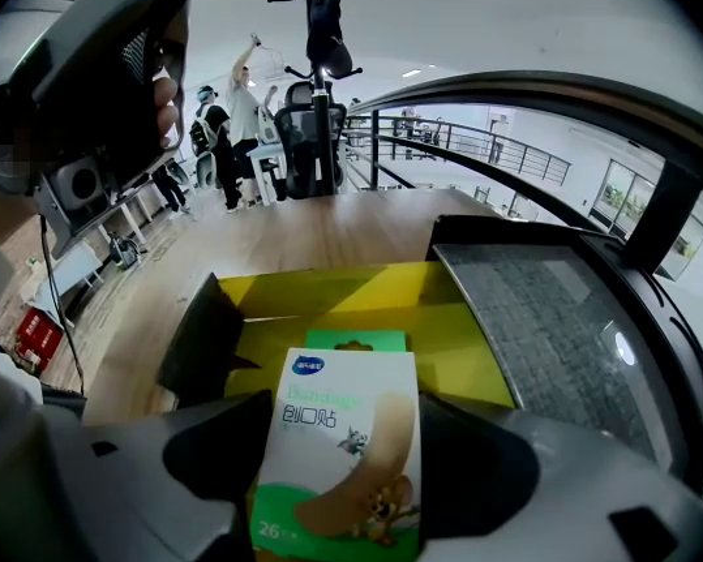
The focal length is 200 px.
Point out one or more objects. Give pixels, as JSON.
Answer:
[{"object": "yellow container", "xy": [348, 287]}, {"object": "small package", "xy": [338, 416]}, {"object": "dark grey panel", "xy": [557, 325]}, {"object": "table", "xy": [309, 240]}]

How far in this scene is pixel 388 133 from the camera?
4250mm

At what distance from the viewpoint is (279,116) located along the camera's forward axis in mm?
1047

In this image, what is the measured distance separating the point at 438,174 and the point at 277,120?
15.912 ft

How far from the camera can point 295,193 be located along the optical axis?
1437mm

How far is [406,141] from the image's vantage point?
77.6 centimetres

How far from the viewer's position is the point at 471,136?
458.8cm

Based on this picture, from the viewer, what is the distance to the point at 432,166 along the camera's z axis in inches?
188.17

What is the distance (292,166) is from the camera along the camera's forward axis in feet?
4.41

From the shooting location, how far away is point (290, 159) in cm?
131.2

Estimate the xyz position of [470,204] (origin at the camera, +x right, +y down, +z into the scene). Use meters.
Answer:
(0.247, -0.162, 0.374)

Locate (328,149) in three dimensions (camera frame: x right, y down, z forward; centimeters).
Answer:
(-8.7, -53.5, 72.9)
